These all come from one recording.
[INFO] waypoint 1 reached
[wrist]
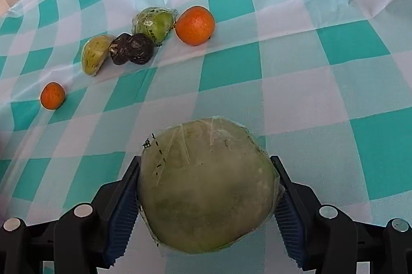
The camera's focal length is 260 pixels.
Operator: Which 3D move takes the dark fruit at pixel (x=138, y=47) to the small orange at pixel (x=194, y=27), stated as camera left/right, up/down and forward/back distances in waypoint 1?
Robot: right: 2.7 inches, then up: 0.6 inches, then back: 1.2 inches
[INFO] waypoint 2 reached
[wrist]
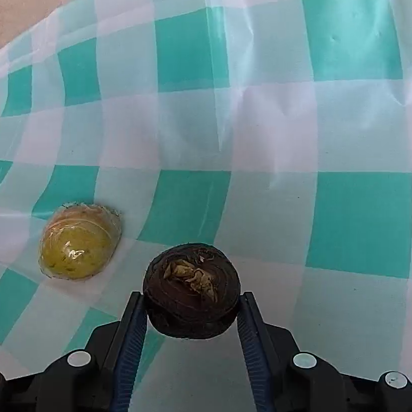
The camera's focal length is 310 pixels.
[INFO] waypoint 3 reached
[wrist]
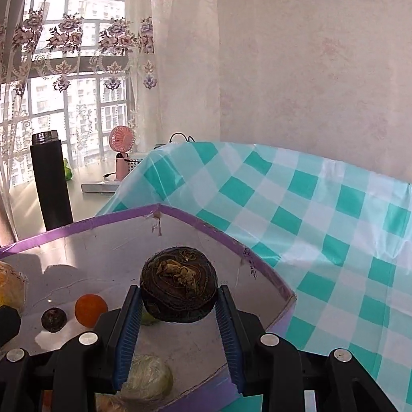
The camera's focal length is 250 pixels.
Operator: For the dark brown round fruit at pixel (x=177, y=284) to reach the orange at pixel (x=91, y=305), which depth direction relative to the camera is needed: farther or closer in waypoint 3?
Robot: farther
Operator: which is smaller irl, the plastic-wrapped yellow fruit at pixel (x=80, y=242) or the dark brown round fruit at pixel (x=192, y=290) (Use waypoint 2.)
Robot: the dark brown round fruit
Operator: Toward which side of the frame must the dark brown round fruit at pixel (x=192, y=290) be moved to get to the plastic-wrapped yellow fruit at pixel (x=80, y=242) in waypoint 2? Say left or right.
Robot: left
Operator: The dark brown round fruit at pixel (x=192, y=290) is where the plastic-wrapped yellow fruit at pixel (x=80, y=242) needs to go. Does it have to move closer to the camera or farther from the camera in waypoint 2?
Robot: closer
